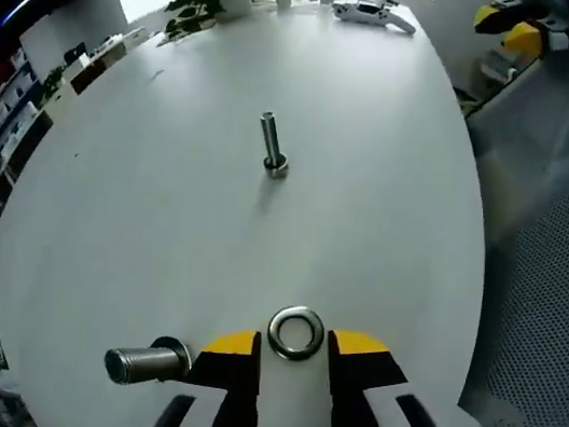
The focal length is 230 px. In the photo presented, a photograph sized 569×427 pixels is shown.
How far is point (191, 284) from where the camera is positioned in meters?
0.154

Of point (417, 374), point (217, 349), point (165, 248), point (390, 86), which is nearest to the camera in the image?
point (217, 349)

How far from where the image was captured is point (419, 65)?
0.309 meters

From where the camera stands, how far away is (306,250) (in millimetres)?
159

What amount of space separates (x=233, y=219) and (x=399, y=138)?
18.2 centimetres

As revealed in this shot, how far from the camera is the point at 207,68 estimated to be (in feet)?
1.098

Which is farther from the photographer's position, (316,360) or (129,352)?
(316,360)

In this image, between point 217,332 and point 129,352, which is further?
point 217,332

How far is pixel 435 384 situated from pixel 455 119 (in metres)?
0.306

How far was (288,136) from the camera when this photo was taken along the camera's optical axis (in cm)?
21.6

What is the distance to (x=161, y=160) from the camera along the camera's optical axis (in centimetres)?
22.3

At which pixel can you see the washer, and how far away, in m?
[296, 332], 0.132 m

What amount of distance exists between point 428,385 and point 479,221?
15.0 centimetres

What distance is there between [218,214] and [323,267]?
0.094 meters

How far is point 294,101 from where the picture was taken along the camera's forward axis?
24.7cm

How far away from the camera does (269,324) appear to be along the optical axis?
5.31 inches

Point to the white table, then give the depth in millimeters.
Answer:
(147, 216), 188 millimeters

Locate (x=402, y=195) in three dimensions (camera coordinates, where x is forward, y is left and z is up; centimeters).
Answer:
(17.4, -9.9, 1.6)

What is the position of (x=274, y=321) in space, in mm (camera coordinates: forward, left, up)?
(134, 7, -69)
